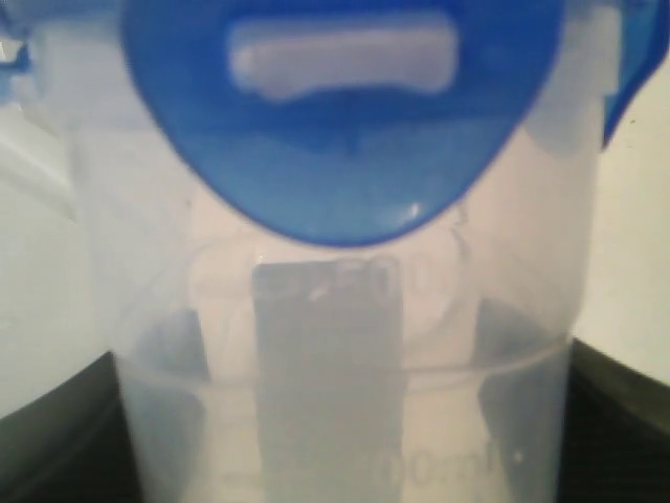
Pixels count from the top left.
Input: Pick the nearer of the point at (597, 307) and the point at (60, 235).
Output: The point at (597, 307).
Input: Camera distance of the point at (626, 339) (cm)?
Output: 19 centimeters.
Input: Would the point at (60, 373) be more than 100 centimeters from the camera in this shot? True or false?
Output: False.
Input: What is the depth value of the point at (38, 137) (cm)?
Output: 73 centimeters.
Input: What is the distance between the camera and the point at (656, 335) (cm)?
Output: 19 centimeters.
Input: Work out how far the point at (656, 335) is from the point at (618, 232). Give it in cm.
Output: 5 centimeters.
